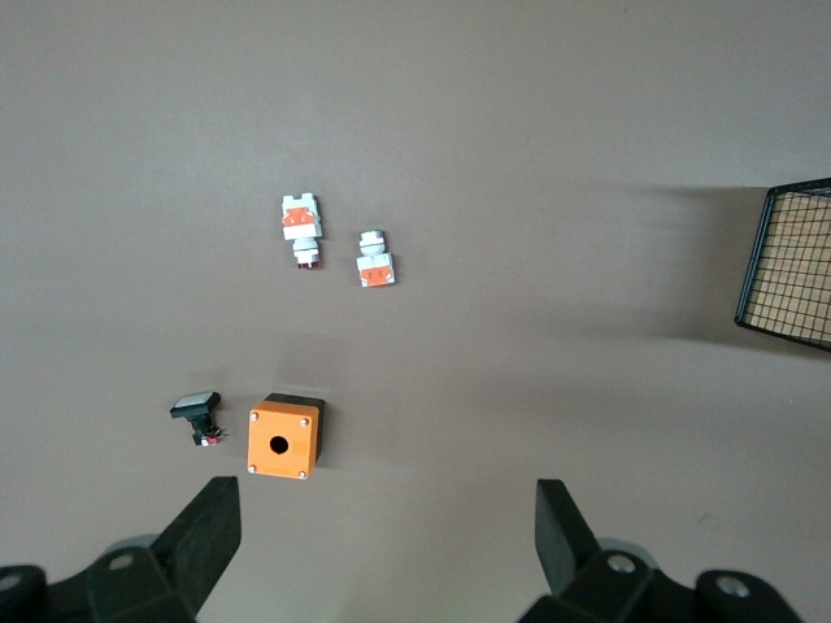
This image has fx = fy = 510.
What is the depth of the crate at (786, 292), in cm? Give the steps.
Actual size ≈ 16.5 cm
Opposite edges: (782, 186), (782, 338)
Size in pixels = 338 - 186 = 152 px
Distance from the camera = focal length * actual size / size in pixels = 510 * 16.5 / 152 = 55.4 cm
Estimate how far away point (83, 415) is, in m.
0.65
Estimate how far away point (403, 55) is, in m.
0.56
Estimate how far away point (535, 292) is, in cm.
59.0
